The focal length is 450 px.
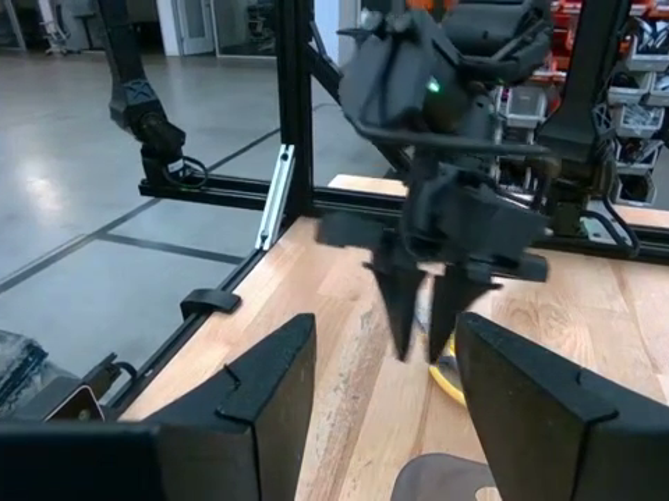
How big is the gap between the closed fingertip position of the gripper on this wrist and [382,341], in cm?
33.0

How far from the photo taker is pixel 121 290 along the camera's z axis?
1959mm

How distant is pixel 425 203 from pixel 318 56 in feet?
1.137

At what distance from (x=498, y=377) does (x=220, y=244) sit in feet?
7.580

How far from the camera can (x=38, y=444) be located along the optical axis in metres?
0.035

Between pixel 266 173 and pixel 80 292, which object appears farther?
pixel 266 173

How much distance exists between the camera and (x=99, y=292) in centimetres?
194.0

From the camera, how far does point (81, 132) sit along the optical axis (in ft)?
13.472

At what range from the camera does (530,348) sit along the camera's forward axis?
0.082 metres

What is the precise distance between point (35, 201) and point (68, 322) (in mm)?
1458

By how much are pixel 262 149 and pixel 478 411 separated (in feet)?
11.943

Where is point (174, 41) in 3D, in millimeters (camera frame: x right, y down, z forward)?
(-2145, -2823, 6063)

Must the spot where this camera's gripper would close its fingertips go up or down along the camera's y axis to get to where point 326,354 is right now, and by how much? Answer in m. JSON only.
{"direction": "down", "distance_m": 0.077}

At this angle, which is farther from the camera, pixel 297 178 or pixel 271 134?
pixel 271 134

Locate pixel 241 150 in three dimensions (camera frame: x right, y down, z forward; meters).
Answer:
(-0.704, -0.759, 3.439)

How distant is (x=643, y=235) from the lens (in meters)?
0.581

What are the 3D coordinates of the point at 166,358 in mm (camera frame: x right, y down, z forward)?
(-153, 99, 411)

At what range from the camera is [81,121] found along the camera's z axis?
14.365 feet

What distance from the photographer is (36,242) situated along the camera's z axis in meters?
2.330

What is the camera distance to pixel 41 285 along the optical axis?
1987 millimetres

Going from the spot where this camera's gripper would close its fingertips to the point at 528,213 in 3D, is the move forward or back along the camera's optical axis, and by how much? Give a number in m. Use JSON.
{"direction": "forward", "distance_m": 0.165}

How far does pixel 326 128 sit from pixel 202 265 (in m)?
2.336

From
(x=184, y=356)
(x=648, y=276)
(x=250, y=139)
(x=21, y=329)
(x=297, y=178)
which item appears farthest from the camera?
(x=250, y=139)

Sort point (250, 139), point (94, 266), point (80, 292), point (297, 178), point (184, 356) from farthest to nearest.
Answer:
point (250, 139) > point (94, 266) > point (80, 292) > point (297, 178) > point (184, 356)

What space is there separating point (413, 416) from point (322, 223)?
6.75 inches

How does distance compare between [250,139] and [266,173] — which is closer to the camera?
[266,173]

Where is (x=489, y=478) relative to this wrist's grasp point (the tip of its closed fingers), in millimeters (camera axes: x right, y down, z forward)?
(68, 98, 118)
